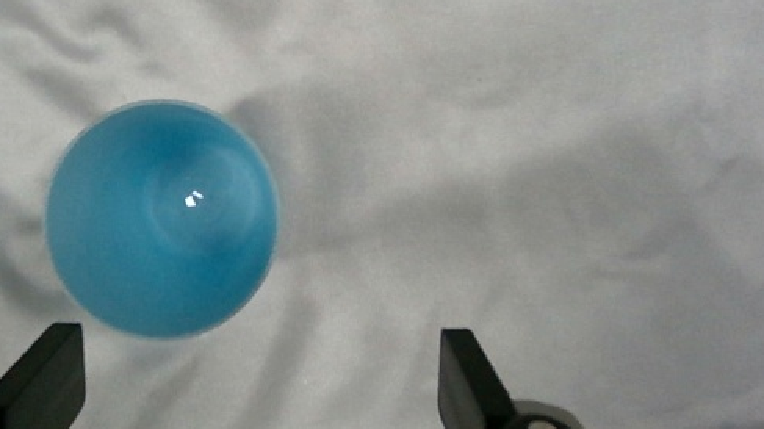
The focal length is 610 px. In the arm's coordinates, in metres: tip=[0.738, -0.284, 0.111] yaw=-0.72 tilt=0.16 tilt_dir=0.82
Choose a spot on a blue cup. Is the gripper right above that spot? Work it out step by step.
Blue cup: at (162, 209)
Where the gripper would land: (277, 282)
Offset right in the image ≈ -0.052 m
Offset up in the image ≈ 0.033 m
Image right, in the arm's axes = (cos(yaw), sin(yaw)) = (cos(-0.72), sin(-0.72)) = (0.752, -0.659)
Image up, in the arm's axes = (-sin(yaw), cos(yaw)) = (0.659, 0.752)
Move = offset right · image right + offset up · image up = -0.052 · (0.752, -0.659) + 0.033 · (0.659, 0.752) = (-0.017, 0.059) m
Target = tip + move = (0.738, -0.284) + (-0.017, 0.059) = (0.721, -0.225) m
Distance to move = √((-0.017)² + 0.059²) = 0.061 m
Lined up (within 0.02 m)? 0.061 ≥ 0.02, so no
